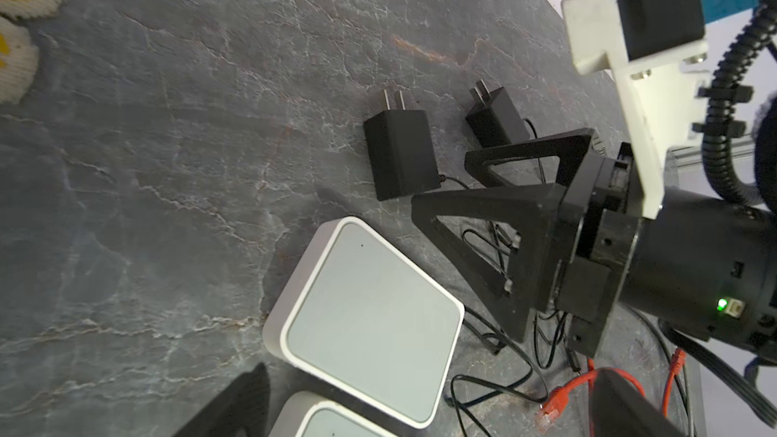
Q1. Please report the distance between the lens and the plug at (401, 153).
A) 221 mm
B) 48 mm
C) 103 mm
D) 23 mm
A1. A

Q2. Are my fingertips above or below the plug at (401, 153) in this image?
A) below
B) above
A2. A

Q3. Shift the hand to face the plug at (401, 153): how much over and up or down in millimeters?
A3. 9 mm left, 3 mm up

